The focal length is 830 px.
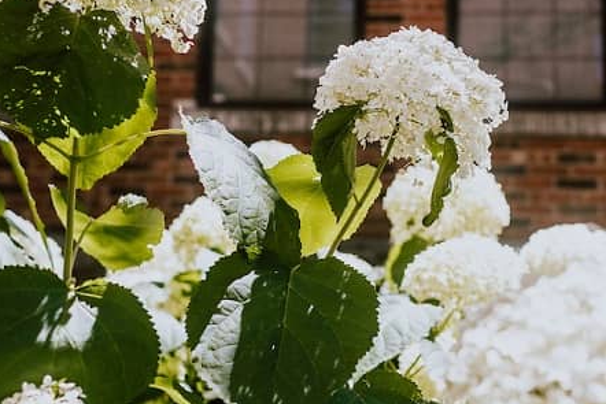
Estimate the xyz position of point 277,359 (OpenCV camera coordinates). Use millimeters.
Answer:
(-31, 198, 1041)

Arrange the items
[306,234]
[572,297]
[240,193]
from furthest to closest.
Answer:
[306,234] > [240,193] > [572,297]

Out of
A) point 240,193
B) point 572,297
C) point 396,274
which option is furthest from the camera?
point 396,274

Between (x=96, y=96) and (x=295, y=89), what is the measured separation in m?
4.51

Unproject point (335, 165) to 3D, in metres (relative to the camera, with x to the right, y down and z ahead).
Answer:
(0.05, -0.05, 1.17)

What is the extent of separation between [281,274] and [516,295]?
0.44 m

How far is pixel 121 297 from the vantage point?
1149mm

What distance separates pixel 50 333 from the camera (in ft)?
3.55

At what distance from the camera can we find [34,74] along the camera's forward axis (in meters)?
1.16

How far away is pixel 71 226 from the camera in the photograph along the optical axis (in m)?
1.29

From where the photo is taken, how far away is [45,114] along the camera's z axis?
113 centimetres

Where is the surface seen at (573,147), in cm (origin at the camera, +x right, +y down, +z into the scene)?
(169, -34, 504)

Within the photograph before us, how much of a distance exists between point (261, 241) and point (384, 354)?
0.27 meters

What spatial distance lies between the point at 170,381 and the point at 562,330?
96 centimetres

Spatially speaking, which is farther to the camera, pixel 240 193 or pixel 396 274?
pixel 396 274

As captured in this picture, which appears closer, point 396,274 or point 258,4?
point 396,274

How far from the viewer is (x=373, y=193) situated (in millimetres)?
1281

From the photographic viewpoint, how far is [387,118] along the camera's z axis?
3.84 feet

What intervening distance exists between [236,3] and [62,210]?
176 inches

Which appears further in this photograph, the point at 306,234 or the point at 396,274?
the point at 396,274

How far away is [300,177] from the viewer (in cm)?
136

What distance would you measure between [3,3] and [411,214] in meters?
1.12

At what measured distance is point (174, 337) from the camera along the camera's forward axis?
1485 millimetres
